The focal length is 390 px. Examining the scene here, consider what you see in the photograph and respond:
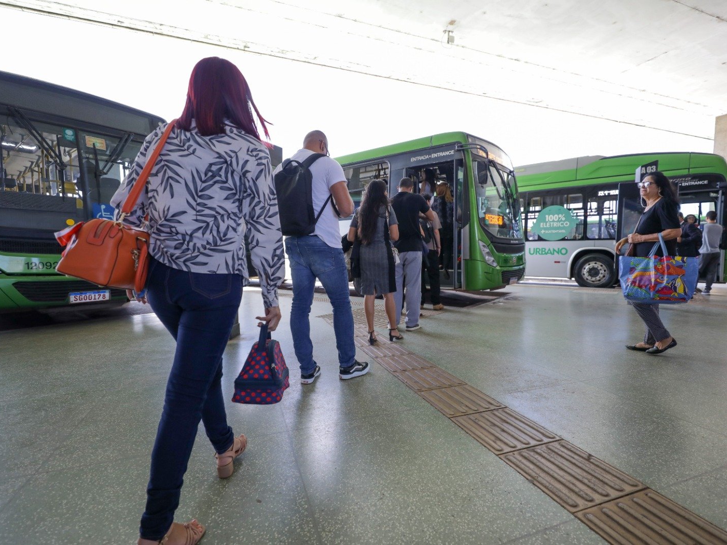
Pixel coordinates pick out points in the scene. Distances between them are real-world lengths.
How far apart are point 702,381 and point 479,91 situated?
12.4 meters

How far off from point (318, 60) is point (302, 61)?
0.44 metres

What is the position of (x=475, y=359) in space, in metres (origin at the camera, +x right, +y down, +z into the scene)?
(1.08, 0.84, 3.67)

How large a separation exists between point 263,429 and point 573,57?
12626 mm

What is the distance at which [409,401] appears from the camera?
2.70 m

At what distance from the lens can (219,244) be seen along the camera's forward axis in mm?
1387

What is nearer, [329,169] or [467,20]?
[329,169]

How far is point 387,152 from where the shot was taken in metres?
8.17

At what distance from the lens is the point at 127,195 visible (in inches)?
57.8

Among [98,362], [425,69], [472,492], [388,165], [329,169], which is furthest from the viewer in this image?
[425,69]

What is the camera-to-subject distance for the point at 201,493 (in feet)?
5.67

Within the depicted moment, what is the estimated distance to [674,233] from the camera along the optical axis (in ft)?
11.3

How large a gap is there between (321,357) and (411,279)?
1750mm

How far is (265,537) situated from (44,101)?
6205mm

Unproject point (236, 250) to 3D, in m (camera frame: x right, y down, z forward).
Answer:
(-0.47, -0.08, 1.44)

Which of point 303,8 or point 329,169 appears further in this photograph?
point 303,8

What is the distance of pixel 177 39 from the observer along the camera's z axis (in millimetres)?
9481

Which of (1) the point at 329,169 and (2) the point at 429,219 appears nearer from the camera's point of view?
(1) the point at 329,169

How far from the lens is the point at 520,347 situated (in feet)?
13.3

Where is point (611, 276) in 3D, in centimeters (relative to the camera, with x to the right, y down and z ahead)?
(609, 11, 928)

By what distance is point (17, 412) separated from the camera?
263 centimetres

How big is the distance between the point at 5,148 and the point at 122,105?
5.02 feet

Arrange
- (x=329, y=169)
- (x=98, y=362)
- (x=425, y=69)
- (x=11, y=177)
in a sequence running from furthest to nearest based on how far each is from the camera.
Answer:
(x=425, y=69), (x=11, y=177), (x=98, y=362), (x=329, y=169)
